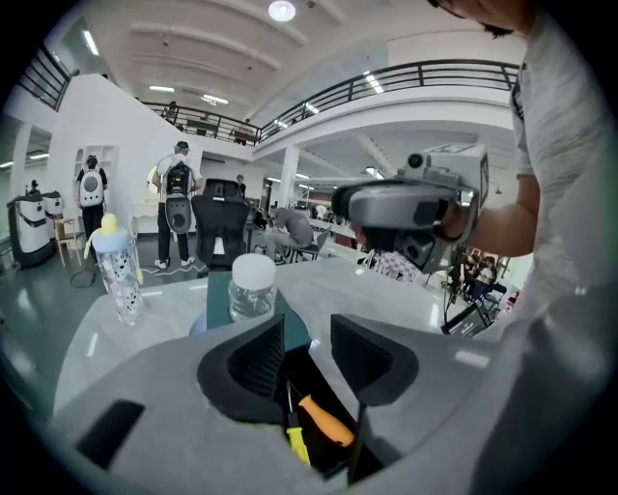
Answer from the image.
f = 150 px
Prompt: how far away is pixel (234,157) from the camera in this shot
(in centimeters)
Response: 424.1 cm.

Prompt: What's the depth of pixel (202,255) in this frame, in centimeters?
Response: 121.3 cm, roughly.

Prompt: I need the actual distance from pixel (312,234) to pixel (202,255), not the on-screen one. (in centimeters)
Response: Approximately 141.2 cm.

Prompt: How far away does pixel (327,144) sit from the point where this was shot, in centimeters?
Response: It's about 330.6 cm away.

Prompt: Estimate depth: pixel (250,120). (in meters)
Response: It's about 4.207 m away.

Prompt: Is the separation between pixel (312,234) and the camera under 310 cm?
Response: yes

